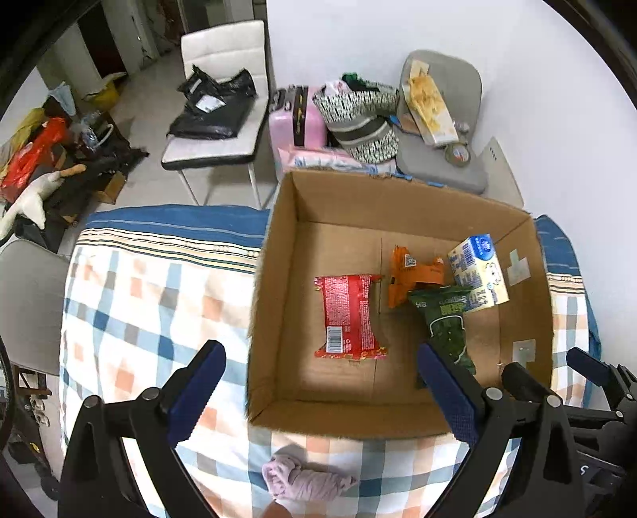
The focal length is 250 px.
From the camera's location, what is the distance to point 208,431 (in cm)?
24.6

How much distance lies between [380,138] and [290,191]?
74.8 centimetres

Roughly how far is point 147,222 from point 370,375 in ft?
1.426

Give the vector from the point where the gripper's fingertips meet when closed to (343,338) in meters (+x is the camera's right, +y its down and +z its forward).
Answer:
(0.025, 0.043, 0.142)

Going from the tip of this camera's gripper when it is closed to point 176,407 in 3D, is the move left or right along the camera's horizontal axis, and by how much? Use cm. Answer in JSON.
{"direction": "left", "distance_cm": 4.7}

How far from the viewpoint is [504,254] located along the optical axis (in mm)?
313

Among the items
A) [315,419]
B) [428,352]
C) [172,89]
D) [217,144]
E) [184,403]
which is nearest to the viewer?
[184,403]

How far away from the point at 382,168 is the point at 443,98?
47.2 cm

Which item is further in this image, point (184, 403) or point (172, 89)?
point (172, 89)

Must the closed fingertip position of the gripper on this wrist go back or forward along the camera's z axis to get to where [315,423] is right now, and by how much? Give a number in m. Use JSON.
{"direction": "forward", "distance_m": 0.063}

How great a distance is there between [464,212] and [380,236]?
129mm

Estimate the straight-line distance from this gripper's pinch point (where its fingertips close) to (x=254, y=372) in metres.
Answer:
0.100

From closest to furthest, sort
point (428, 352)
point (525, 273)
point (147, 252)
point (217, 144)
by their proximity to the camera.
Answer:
point (428, 352) < point (525, 273) < point (147, 252) < point (217, 144)

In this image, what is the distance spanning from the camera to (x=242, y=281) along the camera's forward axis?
0.321 m

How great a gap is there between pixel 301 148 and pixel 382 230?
0.760 m

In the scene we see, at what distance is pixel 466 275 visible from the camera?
28.9cm

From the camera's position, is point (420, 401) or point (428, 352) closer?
point (428, 352)

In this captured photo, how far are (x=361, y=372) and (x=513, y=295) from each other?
25.5 centimetres

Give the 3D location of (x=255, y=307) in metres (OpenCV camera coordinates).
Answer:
(-0.057, 0.031, 0.204)

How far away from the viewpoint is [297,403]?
0.260 metres

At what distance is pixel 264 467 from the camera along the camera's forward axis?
0.707 ft

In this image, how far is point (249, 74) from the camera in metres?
0.793

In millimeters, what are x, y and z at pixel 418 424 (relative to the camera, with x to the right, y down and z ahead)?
(93, 147, 188)

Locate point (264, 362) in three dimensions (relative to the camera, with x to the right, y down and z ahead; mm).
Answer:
(-57, 91, 229)

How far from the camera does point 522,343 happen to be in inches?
9.66

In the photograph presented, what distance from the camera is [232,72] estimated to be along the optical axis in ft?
2.557
